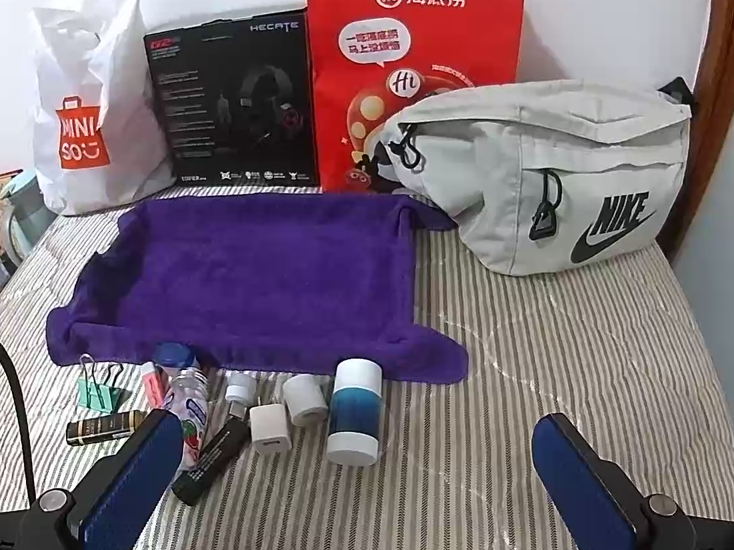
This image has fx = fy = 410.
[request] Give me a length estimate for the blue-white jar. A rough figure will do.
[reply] around 79 mm
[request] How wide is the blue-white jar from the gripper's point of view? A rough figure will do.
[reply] around 39 mm
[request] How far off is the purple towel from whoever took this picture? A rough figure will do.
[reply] around 414 mm
